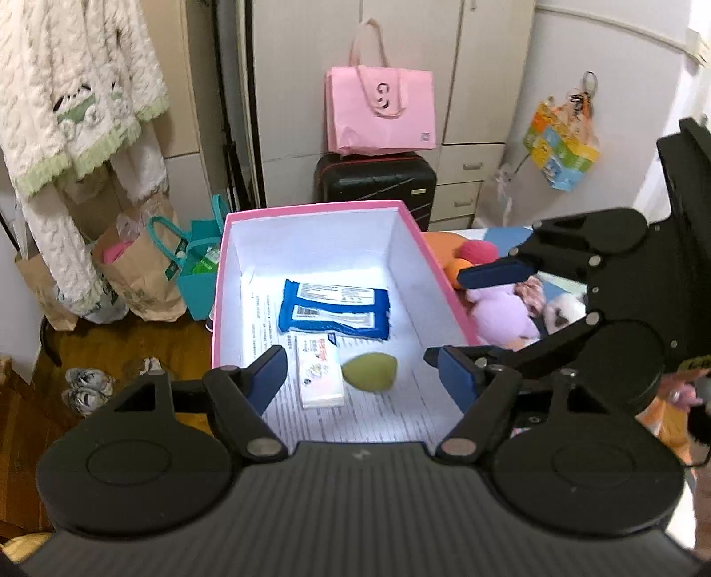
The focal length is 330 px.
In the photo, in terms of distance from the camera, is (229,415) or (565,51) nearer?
(229,415)

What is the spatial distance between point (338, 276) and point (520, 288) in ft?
0.809

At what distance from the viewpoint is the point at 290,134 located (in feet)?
3.171

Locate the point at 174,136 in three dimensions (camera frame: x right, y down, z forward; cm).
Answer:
(-62.3, -46.4, 92.3)

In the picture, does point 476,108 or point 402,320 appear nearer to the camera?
point 402,320

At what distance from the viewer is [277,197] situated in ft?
3.639

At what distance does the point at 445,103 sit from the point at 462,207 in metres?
0.542

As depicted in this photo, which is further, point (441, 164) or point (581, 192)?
point (441, 164)

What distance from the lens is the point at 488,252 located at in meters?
0.452

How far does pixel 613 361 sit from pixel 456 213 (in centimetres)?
145.4

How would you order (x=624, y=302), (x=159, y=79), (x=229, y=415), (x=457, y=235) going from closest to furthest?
(x=229, y=415)
(x=624, y=302)
(x=457, y=235)
(x=159, y=79)

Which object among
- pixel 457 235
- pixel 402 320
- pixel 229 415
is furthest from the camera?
pixel 457 235

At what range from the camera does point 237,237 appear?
371mm

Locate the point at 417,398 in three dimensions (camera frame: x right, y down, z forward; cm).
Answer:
(6.1, 13.0, 32.5)

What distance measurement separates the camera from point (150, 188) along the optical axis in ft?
3.002

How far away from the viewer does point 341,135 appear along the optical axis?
0.885 metres

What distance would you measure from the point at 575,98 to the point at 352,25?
0.753 metres

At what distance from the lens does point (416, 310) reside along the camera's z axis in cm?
37.0

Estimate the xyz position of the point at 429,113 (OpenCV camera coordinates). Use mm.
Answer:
(217, -496, 925)

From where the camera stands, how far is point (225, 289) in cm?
30.2

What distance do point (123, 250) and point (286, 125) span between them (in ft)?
2.089

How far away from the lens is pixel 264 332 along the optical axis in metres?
0.372

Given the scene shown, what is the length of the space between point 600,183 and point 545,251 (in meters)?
0.998
